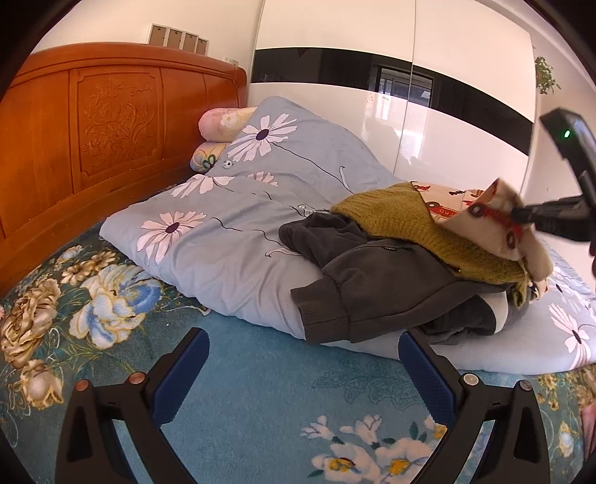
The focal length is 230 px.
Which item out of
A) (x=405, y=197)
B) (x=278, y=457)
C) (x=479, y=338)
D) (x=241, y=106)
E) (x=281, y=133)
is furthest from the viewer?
(x=241, y=106)

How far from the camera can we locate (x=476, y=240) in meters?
0.23

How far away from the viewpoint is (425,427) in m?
0.19

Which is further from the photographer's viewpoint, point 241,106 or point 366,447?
point 241,106

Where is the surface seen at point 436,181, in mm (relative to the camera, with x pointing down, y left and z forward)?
(-540, -902, 1276)

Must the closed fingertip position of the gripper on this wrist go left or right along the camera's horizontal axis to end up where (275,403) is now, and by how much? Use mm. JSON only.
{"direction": "left", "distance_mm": 28}

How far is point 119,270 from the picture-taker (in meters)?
0.35

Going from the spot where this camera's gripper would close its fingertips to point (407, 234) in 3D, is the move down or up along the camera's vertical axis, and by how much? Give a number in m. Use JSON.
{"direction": "up", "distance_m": 0.077}

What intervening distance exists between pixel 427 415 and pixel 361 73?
13.745 feet

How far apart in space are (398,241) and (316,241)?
0.13 m

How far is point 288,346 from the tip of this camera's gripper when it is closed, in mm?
176

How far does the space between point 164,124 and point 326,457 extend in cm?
99.4

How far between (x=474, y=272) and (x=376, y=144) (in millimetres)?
1322

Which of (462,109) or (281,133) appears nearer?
(281,133)

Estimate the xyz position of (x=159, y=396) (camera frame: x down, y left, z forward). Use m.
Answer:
(0.046, 0.048, 0.057)

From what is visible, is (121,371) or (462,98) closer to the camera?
(121,371)

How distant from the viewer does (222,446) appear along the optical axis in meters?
0.17

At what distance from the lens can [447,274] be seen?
0.24 metres

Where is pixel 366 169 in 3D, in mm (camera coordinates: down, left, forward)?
(-344, -243, 784)

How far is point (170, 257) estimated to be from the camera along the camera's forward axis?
31.2 cm

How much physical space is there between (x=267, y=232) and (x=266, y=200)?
11.4 cm

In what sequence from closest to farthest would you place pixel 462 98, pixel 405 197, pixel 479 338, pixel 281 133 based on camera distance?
pixel 479 338 < pixel 405 197 < pixel 281 133 < pixel 462 98

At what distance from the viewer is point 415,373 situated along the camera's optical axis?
8.4 centimetres

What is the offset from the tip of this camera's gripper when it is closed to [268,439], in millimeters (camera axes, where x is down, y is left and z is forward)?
(149, 33, 53)

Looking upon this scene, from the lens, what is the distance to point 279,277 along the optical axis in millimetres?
318

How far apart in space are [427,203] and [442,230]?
0.07 m

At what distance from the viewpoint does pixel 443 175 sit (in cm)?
123.7
